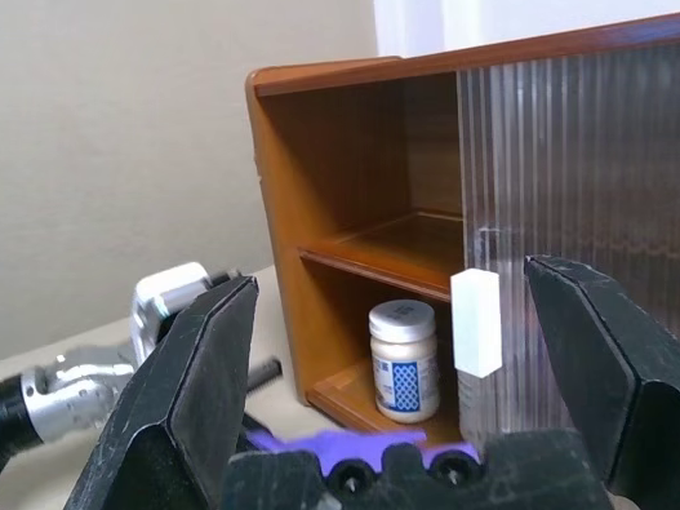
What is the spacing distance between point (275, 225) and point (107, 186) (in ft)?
1.45

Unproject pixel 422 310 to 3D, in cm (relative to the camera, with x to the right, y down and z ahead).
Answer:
(6.3, 4.3, 39.4)

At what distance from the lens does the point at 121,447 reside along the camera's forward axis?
0.209ft

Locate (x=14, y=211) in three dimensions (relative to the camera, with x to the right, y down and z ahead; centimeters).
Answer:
(-44.3, -6.0, 67.5)

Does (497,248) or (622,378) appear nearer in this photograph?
(622,378)

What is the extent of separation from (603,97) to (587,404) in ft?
0.56

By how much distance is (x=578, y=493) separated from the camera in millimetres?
56

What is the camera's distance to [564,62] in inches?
8.45

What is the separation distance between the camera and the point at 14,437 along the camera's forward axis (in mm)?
308

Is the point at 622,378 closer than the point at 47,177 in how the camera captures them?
Yes

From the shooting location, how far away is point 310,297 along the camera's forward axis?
0.44m

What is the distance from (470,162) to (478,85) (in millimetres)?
37

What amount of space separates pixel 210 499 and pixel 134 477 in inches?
0.56

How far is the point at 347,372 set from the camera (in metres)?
0.47

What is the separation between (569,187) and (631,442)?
0.590 feet

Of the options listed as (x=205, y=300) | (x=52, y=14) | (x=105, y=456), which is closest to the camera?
(x=105, y=456)

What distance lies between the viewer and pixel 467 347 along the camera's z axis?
261 mm

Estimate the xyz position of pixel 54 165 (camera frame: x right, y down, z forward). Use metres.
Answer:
(-0.398, -0.124, 0.692)

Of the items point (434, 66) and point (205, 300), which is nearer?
point (205, 300)

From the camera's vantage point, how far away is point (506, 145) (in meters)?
0.24

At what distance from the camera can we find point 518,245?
0.25 meters

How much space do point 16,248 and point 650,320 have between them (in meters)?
0.78

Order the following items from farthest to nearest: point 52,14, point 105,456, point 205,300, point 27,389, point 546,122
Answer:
1. point 52,14
2. point 27,389
3. point 546,122
4. point 205,300
5. point 105,456
